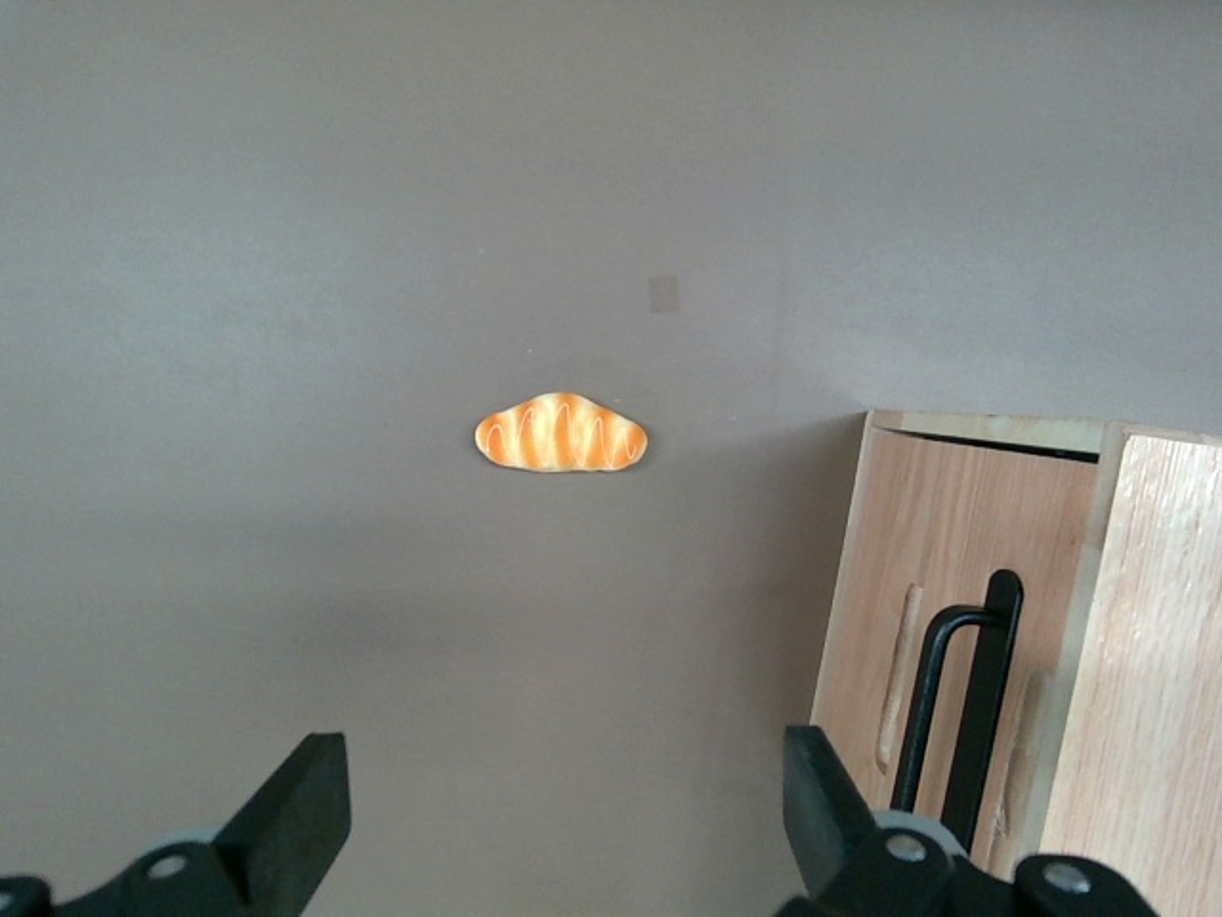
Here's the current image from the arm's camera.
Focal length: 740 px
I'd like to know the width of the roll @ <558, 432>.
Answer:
about 6.3 cm
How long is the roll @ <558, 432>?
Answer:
about 13.4 cm
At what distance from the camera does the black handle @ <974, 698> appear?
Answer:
about 36.1 cm
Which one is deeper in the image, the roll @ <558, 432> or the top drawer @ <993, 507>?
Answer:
the roll
